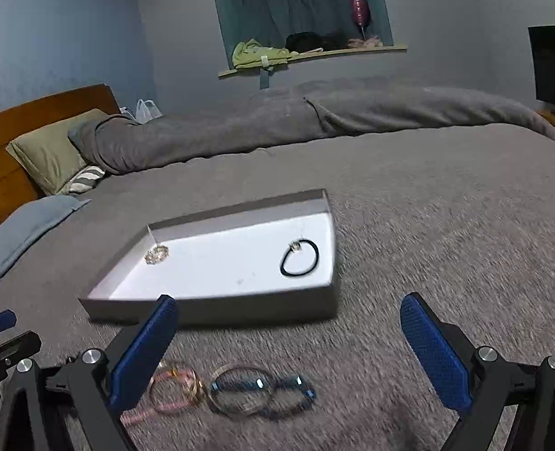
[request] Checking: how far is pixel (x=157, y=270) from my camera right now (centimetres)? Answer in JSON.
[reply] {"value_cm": 34.9}
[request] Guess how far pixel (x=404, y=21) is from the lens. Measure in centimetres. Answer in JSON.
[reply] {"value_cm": 166.3}
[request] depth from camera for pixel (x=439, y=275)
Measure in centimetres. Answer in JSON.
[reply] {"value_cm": 21.0}
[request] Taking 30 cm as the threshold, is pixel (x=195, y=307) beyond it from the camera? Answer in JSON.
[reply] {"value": false}
